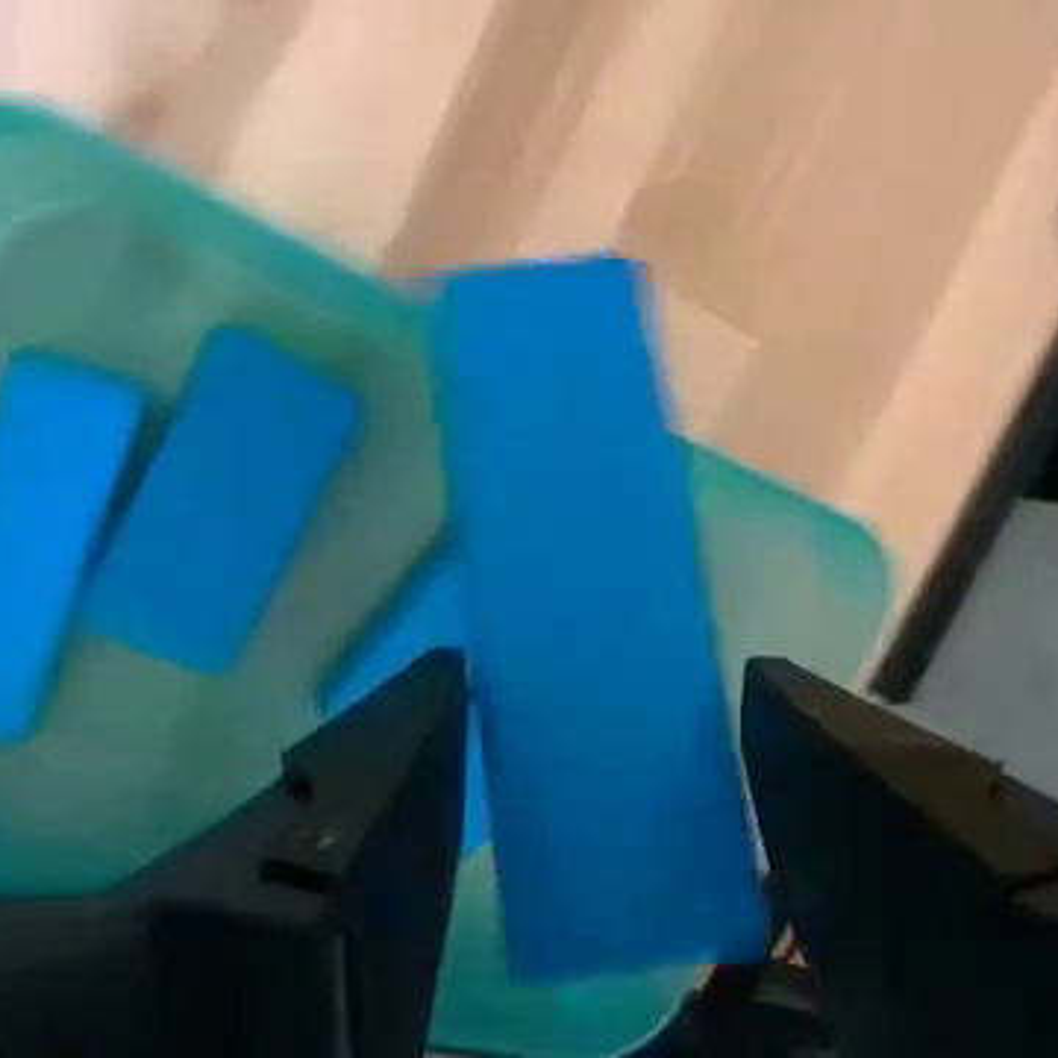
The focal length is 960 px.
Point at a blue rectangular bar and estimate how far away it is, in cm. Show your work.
Location: (260, 436)
Edges: (155, 653), (294, 358)
Size in pixels = sqrt((294 - 155)^2 + (653 - 358)^2) = 326 px
Physical size: about 6.3 cm
Distance = focal length * physical size / size in pixels = 960 * 6.3 / 326 = 18.6 cm
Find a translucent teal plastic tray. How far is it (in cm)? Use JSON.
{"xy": [19, 239], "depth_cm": 17.8}
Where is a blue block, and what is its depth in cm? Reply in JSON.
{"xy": [66, 409], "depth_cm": 17.4}
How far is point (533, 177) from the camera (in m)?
0.209
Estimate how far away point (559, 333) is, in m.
0.113
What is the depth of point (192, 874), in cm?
6.0
